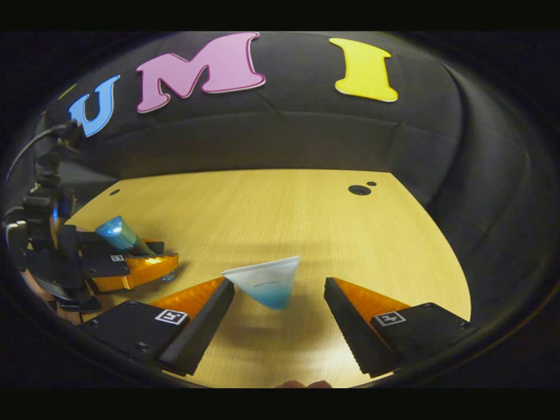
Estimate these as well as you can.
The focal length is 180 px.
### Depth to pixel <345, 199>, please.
33.6 cm.

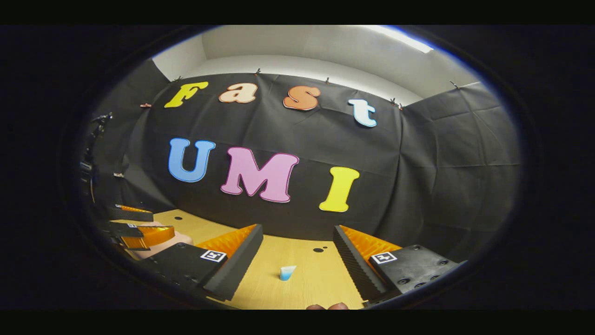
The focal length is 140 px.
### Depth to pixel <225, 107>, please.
64.5 cm.

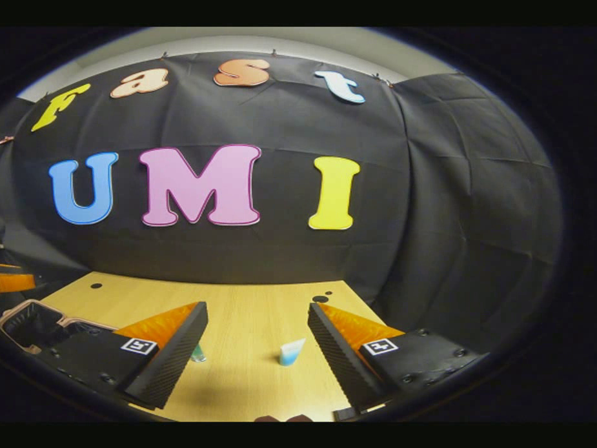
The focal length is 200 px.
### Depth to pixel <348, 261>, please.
73.8 cm.

